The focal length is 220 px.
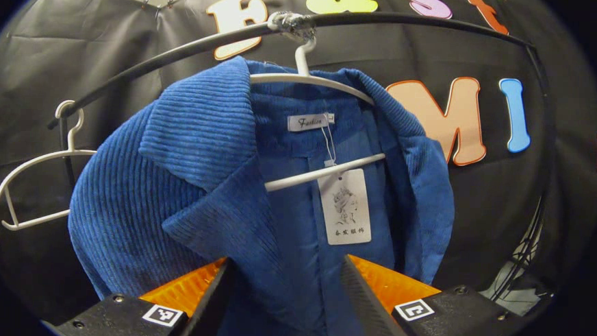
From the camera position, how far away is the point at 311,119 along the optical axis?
19.4 centimetres

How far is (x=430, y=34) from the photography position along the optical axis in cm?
46.7

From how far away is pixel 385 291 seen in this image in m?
0.091

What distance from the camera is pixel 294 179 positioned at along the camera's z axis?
180mm

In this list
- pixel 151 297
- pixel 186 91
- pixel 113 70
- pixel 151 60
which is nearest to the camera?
pixel 151 297

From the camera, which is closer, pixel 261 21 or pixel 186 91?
pixel 186 91

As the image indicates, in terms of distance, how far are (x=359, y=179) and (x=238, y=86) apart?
0.151 metres

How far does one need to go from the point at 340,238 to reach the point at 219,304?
0.153 meters

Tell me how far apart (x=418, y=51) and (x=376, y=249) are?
61.0 cm

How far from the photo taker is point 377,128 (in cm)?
23.2

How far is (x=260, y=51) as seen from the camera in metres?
0.547

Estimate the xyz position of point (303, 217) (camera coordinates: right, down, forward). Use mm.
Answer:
(5, 54, 207)

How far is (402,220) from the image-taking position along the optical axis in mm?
257

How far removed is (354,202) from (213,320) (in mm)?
175

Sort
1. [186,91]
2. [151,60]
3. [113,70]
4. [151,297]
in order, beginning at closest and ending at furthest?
[151,297] → [186,91] → [151,60] → [113,70]

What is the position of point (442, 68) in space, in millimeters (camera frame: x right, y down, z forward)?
(431, -323, 479)

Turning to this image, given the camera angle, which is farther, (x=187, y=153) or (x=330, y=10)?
(x=330, y=10)

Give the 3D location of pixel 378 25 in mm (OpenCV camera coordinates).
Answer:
(245, -472, 484)

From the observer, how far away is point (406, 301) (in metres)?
0.077

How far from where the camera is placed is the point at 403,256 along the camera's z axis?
0.262 meters

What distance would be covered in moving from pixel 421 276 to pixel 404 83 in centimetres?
50.6

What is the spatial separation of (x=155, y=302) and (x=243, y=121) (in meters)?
0.119

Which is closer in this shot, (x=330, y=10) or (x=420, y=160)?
(x=420, y=160)
